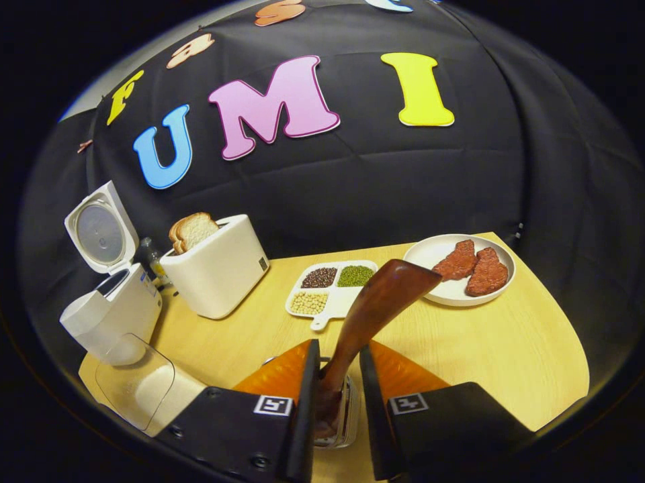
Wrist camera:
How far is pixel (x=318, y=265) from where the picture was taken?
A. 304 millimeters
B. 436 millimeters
B.

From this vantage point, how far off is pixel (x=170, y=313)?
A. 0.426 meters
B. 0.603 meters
A.

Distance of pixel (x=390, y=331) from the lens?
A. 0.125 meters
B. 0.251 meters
B.

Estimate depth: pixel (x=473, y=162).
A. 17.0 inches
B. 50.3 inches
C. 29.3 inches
A.

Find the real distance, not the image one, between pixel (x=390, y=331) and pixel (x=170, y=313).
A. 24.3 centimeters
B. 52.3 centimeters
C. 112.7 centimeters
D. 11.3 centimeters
B.

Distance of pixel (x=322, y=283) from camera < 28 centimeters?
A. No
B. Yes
A.

